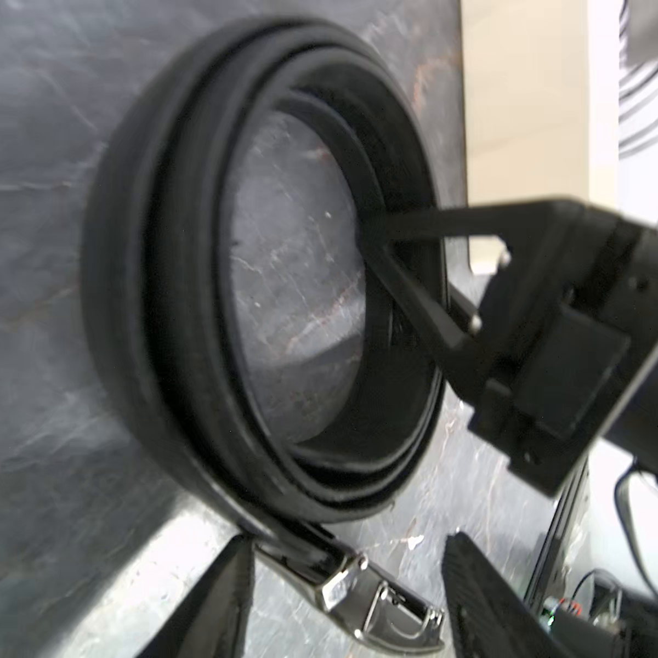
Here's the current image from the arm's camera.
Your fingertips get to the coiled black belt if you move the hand 0in to the left, 4in up and 2in forward.
